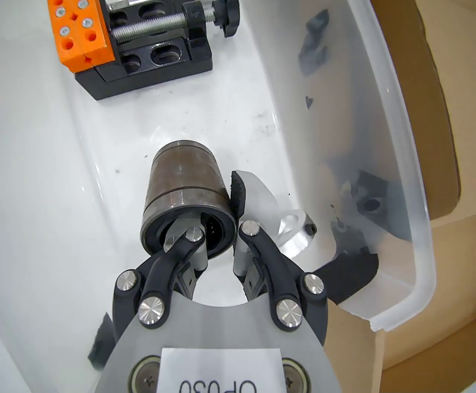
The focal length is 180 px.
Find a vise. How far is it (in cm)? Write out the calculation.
Pixel: (122, 48)
Endpoints: (57, 50), (211, 50)
Span in the image = 211 - 57 = 154 px
True span ~ 10.3 cm
Depth = focal length * true span / span in the image = 180 * 10.3 / 154 = 12.0 cm
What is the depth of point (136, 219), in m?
0.157
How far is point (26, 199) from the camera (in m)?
0.147
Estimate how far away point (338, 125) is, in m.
0.111
